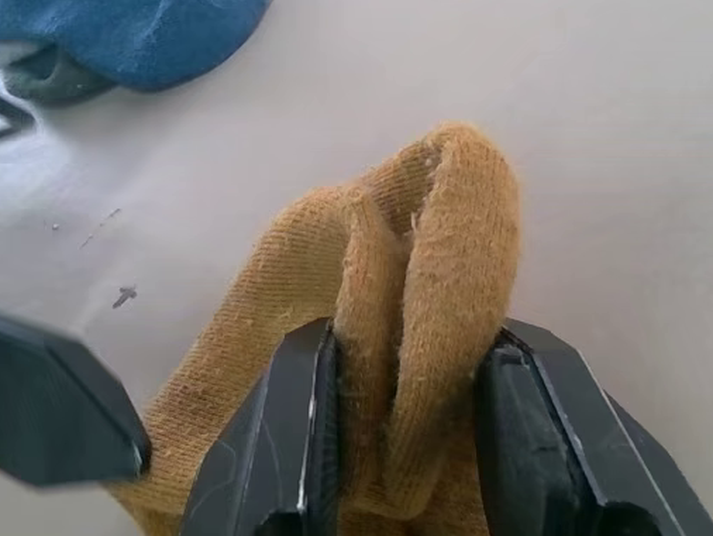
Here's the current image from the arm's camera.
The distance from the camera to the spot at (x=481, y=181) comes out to 3 in.
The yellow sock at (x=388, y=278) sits 3 in from the camera.
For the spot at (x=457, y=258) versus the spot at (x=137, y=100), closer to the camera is the spot at (x=457, y=258).
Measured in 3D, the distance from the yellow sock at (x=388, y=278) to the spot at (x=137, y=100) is 7 in.
